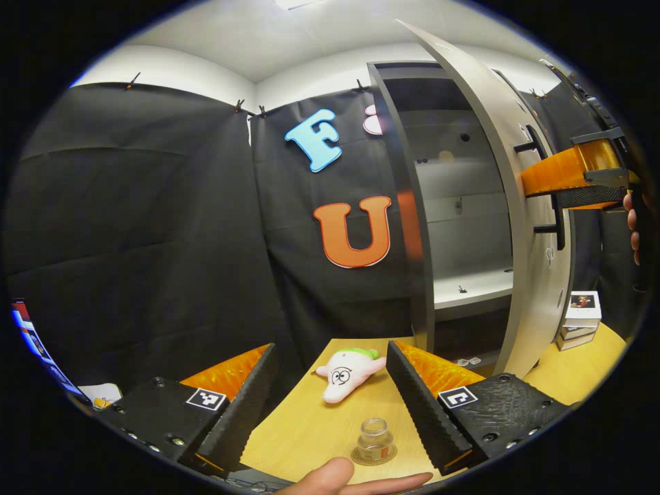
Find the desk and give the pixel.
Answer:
[311, 426]

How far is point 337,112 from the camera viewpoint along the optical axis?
32.24 inches

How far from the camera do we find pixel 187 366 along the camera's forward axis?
0.532m

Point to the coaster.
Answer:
(366, 462)

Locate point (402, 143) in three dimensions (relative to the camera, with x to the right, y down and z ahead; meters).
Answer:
(0.125, -0.207, 0.324)

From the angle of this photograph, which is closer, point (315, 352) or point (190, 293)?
point (190, 293)

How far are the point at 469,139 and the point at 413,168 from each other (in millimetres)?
419

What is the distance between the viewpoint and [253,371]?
0.097 m

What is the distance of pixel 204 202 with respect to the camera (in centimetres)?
71.3

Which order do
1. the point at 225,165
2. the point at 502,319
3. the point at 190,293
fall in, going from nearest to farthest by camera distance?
1. the point at 502,319
2. the point at 190,293
3. the point at 225,165

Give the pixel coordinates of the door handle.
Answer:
[560,231]

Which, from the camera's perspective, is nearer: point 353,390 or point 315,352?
point 353,390

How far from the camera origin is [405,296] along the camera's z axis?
0.791 meters

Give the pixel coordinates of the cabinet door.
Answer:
[531, 247]

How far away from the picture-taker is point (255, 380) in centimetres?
9.1

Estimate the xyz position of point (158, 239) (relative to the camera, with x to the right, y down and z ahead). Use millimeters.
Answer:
(-558, -31, 546)

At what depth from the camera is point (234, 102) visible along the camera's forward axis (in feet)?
2.668

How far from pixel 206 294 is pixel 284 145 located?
0.803 meters

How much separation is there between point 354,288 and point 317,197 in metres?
0.452

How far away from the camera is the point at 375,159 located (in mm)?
806

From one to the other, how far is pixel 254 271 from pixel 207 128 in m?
0.750

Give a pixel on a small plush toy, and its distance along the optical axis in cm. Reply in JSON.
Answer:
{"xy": [346, 372], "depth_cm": 49.6}
